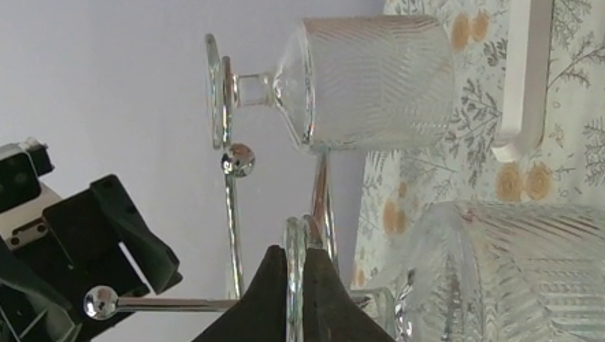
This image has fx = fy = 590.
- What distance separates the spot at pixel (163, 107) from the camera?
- Roughly 833 mm from the viewpoint.
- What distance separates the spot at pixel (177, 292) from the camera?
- Roughly 886 mm from the viewpoint.
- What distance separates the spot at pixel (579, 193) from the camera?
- Roughly 412 mm from the viewpoint.
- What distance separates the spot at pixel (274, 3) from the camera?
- Roughly 833 mm from the viewpoint.
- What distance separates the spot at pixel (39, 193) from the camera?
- Roughly 458 mm from the viewpoint.
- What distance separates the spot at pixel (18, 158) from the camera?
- Roughly 440 mm from the viewpoint.
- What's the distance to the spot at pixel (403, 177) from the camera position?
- Maybe 730 mm.
